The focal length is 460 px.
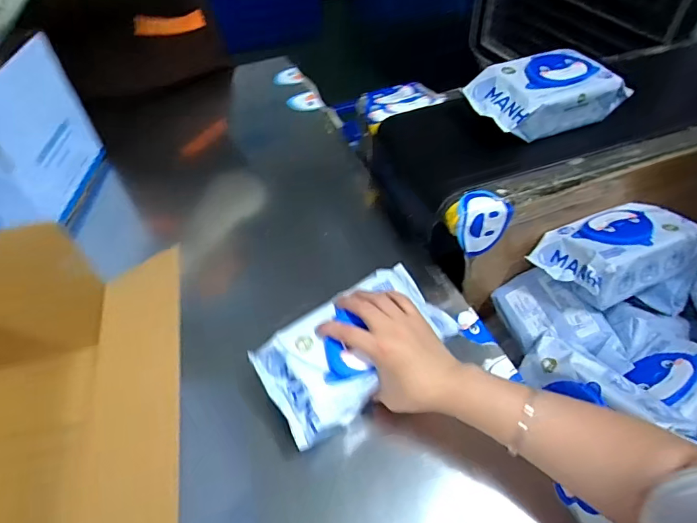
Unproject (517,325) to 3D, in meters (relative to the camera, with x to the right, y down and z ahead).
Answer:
(0.249, 0.094, 0.681)

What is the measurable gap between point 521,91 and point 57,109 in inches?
27.02

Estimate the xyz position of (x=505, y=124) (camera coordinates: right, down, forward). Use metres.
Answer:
(0.221, -0.193, 0.646)

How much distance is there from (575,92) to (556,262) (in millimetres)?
249

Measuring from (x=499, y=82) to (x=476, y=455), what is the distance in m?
0.517

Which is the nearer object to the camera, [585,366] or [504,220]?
[585,366]

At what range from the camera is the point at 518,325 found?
67.7 cm

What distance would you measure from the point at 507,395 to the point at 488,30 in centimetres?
187.3

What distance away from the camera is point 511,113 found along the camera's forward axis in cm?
65.0

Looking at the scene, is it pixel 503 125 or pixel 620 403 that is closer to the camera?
pixel 620 403

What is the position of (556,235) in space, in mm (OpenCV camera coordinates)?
(314, -40, 696)

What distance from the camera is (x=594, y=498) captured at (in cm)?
38.1

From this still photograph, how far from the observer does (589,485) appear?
0.377 meters

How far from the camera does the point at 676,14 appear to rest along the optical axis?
1221 mm

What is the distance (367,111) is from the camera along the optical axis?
0.760m

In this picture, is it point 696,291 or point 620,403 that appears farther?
point 696,291

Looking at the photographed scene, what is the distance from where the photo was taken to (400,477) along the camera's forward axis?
20.70 inches

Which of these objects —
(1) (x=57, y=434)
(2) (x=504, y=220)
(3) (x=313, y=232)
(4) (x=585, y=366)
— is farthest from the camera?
(3) (x=313, y=232)

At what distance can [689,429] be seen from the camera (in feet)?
1.551

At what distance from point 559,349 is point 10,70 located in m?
0.783

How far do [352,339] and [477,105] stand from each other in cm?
41.9

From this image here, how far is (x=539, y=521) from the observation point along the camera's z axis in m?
0.465

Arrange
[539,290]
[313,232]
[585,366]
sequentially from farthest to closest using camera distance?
[313,232] > [539,290] > [585,366]
